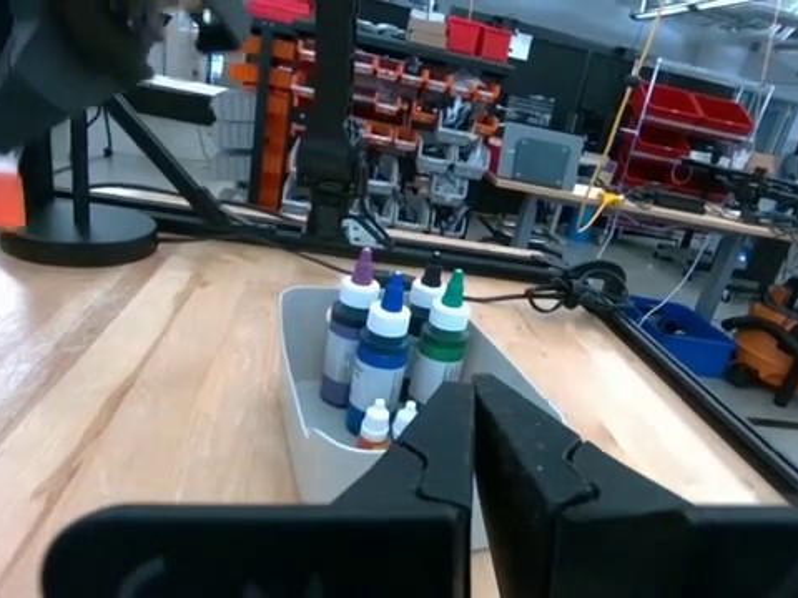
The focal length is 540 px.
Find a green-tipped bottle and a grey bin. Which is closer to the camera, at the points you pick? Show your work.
Green-tipped bottle: at (443, 339), depth ≈ 36.6 cm
Grey bin: at (328, 462), depth ≈ 25.1 cm
Compare the depths: 25.1 < 36.6
Closer: grey bin
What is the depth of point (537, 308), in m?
0.67
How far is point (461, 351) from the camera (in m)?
0.38
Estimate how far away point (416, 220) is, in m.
2.27
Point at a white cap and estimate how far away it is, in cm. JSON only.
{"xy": [376, 416], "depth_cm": 33.3}
